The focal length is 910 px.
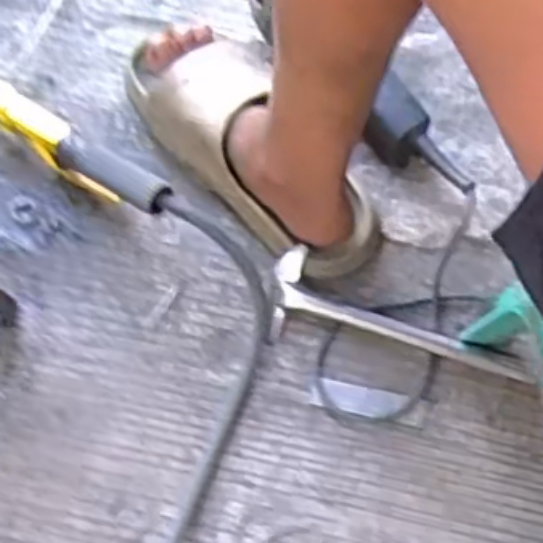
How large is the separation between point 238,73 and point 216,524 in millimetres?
404

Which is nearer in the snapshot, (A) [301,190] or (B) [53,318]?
(A) [301,190]

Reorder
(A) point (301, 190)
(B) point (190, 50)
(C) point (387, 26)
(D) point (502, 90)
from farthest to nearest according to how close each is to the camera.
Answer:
(B) point (190, 50) > (A) point (301, 190) > (C) point (387, 26) > (D) point (502, 90)

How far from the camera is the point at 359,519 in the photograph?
2.594ft

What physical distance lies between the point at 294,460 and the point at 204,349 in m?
0.130

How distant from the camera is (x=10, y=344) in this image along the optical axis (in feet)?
2.783

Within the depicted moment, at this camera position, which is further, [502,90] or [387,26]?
[387,26]

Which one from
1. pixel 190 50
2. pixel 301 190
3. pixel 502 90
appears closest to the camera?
pixel 502 90

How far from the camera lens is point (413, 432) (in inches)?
31.81

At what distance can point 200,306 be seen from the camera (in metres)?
0.851

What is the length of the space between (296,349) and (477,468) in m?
0.192

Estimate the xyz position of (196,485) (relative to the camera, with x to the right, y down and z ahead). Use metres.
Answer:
(-0.065, 0.187, 0.799)

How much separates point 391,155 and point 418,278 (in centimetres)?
12.1

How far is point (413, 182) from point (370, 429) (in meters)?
0.236

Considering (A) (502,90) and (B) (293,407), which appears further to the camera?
(B) (293,407)

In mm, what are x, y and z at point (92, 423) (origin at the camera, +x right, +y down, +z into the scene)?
(-160, 136, 821)

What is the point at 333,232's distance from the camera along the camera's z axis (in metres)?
0.812

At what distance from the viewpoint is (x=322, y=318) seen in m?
0.834

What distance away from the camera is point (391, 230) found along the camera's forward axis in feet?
2.803

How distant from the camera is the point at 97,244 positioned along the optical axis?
0.872 meters

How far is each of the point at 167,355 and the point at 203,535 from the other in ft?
0.532

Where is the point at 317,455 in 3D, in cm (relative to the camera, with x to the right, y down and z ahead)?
(4.1, 16.2, 80.5)

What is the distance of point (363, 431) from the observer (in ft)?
2.652
